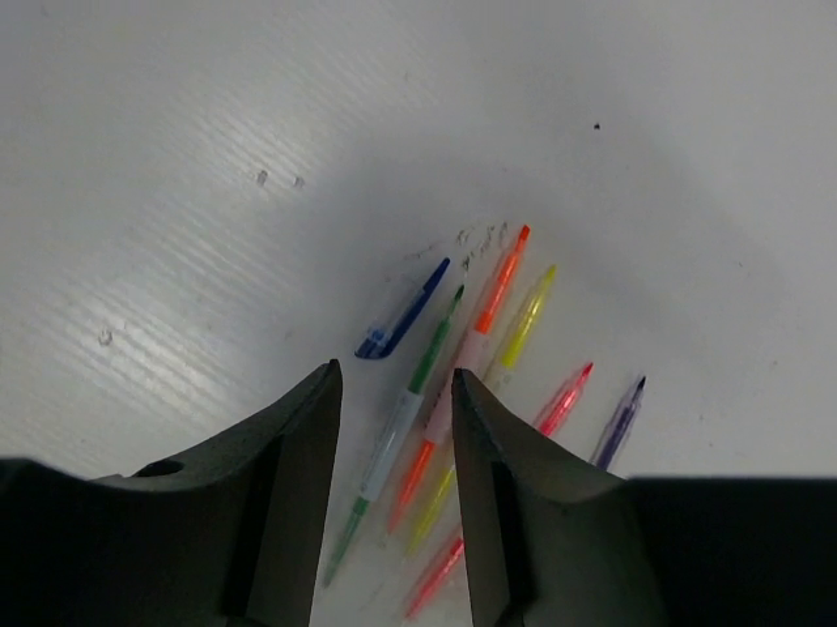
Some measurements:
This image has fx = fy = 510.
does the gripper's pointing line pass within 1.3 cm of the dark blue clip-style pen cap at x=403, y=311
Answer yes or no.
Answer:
No.
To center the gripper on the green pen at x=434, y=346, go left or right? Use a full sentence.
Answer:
The green pen at x=434, y=346 lies to the gripper's right.
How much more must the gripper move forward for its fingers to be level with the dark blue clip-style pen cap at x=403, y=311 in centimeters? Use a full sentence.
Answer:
The approach-axis offset between the TCP and the dark blue clip-style pen cap at x=403, y=311 is 4.8 cm.
